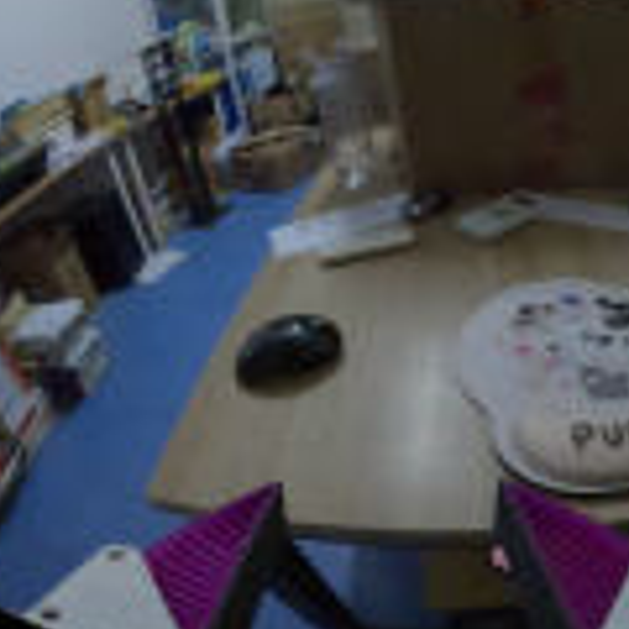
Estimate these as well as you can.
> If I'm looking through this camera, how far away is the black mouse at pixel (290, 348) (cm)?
41.2
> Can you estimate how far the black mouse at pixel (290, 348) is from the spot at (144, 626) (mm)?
344
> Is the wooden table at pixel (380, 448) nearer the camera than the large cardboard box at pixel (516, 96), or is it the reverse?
wooden table
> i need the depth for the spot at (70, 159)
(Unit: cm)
191.1
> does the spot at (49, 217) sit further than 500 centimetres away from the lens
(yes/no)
No
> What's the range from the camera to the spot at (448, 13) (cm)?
47.9
